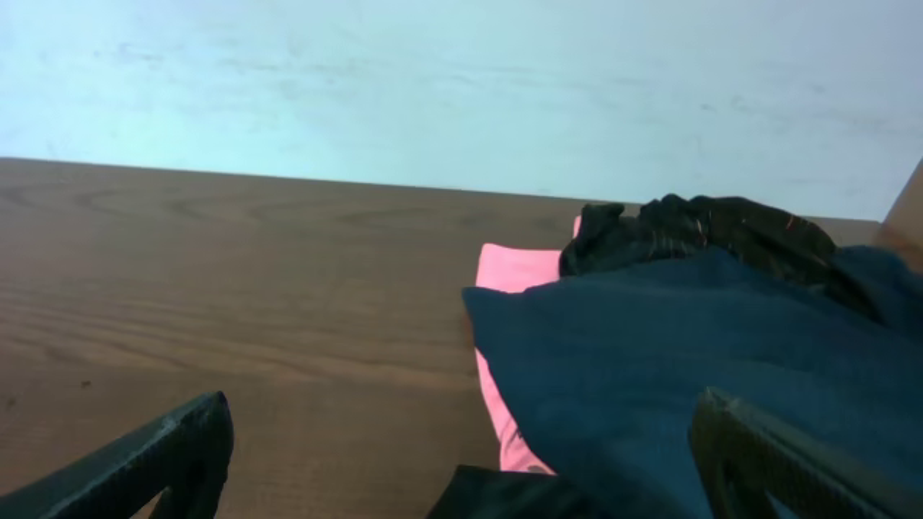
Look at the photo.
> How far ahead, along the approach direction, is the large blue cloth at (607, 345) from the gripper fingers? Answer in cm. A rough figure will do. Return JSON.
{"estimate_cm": 19}
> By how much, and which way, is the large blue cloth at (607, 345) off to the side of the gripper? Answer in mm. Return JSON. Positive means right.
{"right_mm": 101}
